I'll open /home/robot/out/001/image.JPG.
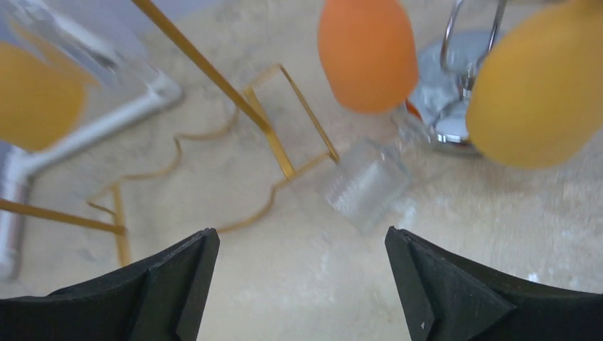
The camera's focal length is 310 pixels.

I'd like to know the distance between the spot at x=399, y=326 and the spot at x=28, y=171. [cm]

Just about 68 cm.

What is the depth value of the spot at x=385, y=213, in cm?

About 33 cm.

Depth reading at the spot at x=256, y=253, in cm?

I'd say 36 cm.

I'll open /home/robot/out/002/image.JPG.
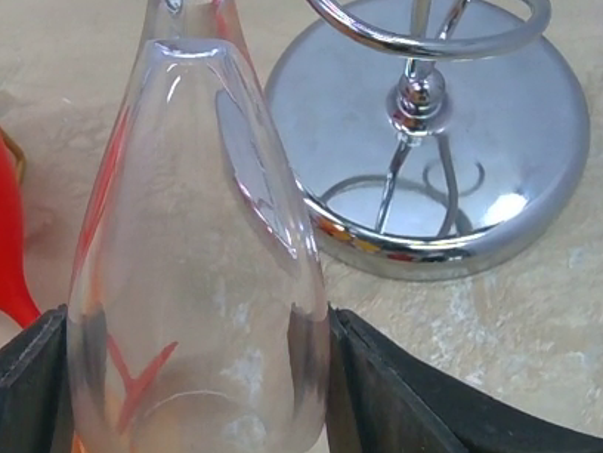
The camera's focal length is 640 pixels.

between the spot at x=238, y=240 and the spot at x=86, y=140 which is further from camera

It would be the spot at x=86, y=140.

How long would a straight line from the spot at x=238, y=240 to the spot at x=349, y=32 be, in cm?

That's roughly 9 cm.

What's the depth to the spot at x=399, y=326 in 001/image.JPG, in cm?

Approximately 29 cm.

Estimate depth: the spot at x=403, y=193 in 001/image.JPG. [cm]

Somewhere near 33 cm.

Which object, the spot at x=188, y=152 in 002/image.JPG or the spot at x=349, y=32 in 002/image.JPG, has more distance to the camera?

The spot at x=349, y=32 in 002/image.JPG is deeper.

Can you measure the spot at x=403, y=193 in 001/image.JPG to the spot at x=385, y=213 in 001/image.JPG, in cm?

3 cm or so.

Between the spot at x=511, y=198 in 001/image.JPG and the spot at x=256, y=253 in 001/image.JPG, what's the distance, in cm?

Best guess: 27 cm.

